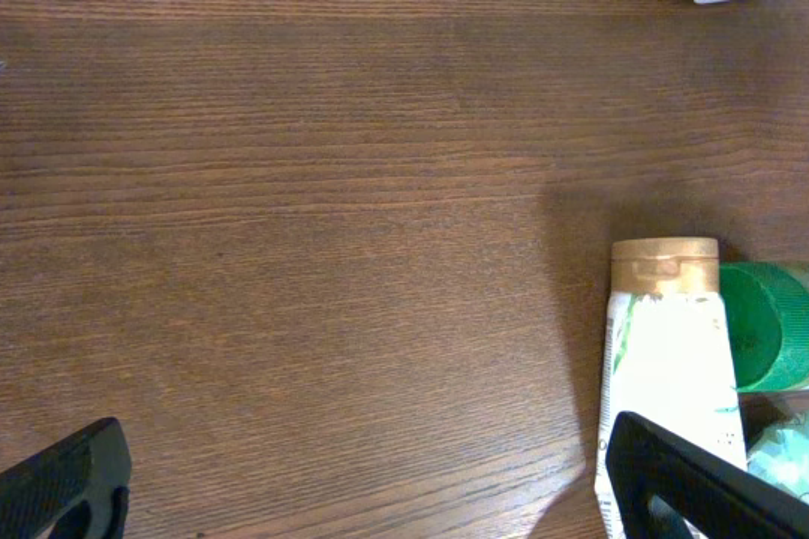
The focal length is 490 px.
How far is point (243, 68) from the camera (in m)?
0.247
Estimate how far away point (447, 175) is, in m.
0.265
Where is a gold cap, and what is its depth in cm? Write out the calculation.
Pixel: (661, 264)
Opposite edges: (665, 238), (665, 292)
Size in the image = 292 - 238 = 54 px
Real size ~ 2.7 cm
Distance = focal length * real size / size in the image = 490 * 2.7 / 54 = 24.5 cm
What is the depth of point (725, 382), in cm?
23.1
